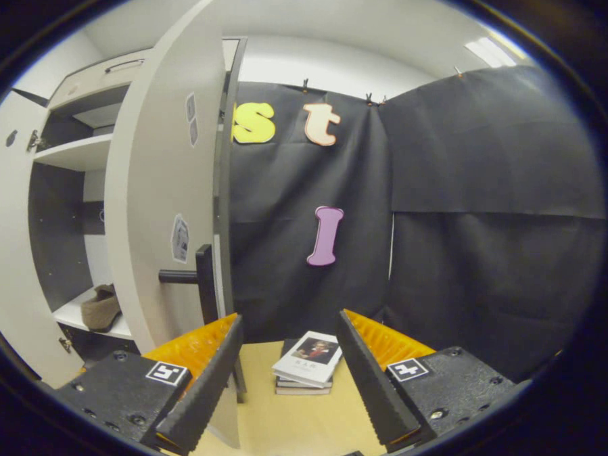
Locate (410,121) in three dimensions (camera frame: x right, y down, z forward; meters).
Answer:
(0.575, -0.625, 0.901)

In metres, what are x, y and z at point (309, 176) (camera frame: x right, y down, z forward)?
(0.028, -0.270, 0.970)

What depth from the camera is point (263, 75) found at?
88.8cm

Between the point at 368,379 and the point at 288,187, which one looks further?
the point at 288,187

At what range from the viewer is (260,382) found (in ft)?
1.697

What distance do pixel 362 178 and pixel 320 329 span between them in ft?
2.934

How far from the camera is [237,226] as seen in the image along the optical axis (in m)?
0.866

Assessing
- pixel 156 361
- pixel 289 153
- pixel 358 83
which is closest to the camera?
pixel 156 361

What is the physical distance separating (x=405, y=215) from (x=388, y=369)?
1054 mm

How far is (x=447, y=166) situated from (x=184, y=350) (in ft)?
3.377

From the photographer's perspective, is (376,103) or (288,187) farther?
(376,103)

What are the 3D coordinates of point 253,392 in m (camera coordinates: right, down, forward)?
(-0.135, 0.567, 0.458)

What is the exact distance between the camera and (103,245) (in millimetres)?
450

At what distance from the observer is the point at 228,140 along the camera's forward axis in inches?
12.38

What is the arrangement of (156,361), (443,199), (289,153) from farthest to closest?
(289,153) > (443,199) > (156,361)

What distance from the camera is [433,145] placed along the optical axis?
805mm

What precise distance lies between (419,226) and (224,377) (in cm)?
102.6

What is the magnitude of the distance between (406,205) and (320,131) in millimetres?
592

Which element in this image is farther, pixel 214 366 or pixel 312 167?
pixel 312 167

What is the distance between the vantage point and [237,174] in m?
0.862

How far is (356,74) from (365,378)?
1627mm

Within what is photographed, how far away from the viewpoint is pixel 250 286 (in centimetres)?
88.2

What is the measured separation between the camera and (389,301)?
3.541 feet
